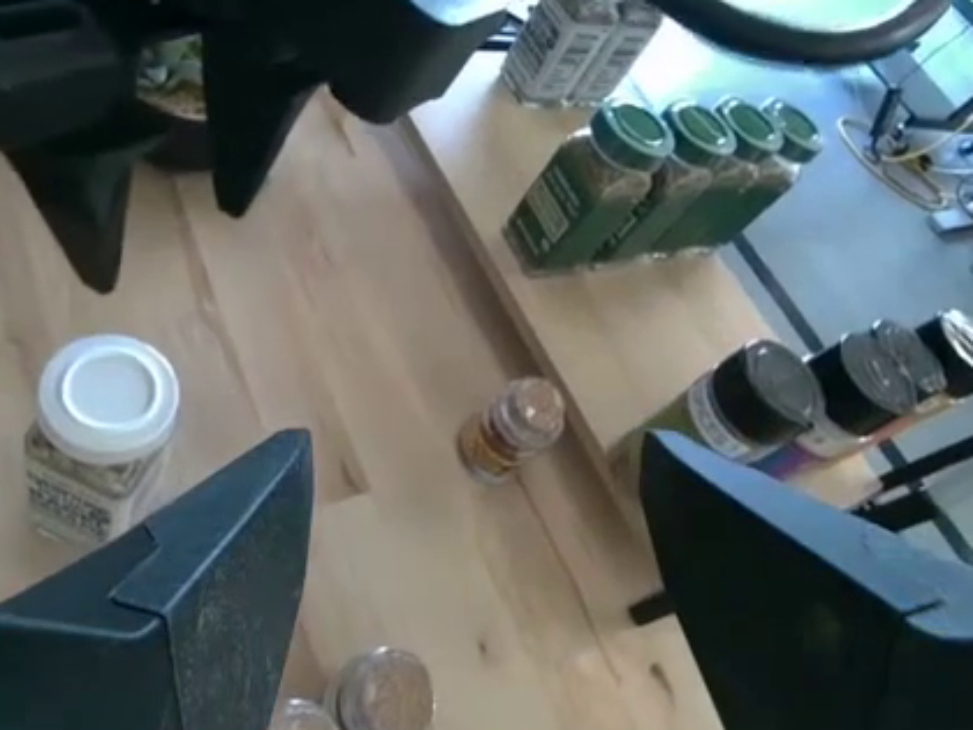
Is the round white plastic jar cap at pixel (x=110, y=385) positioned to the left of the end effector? yes
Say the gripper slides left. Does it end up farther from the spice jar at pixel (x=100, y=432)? no
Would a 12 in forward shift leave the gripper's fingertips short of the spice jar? no
